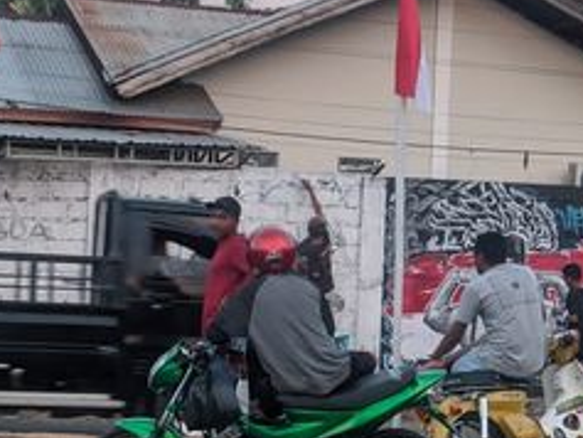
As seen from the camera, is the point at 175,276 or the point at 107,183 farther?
the point at 107,183

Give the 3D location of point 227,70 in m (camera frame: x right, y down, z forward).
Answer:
(-0.89, -2.06, 19.71)

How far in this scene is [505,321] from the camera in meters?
8.59

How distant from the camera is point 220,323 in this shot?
7.63 metres

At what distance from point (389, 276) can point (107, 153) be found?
15.9 feet

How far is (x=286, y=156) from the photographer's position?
20054mm

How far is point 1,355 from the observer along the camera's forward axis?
1003cm

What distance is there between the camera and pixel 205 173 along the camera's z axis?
14894mm

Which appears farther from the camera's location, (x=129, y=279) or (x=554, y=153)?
(x=554, y=153)

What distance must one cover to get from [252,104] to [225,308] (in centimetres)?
1243

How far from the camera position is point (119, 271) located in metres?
10.7

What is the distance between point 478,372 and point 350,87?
12.3 metres

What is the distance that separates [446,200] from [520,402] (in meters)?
6.54

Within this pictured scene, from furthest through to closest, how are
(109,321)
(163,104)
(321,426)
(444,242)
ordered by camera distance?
(163,104) → (444,242) → (109,321) → (321,426)

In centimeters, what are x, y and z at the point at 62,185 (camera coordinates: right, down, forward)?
(-242, -35, 1496)

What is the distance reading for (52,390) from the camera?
10284 mm

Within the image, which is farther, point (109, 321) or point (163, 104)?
point (163, 104)

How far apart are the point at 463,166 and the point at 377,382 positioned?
1399 cm

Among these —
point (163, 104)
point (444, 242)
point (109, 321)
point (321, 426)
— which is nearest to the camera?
point (321, 426)

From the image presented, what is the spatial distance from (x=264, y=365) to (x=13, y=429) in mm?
3856

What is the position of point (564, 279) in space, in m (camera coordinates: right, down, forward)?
(2.57, 0.57, 13.83)

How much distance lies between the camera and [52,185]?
15.0 meters

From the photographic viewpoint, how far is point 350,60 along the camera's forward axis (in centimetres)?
2055
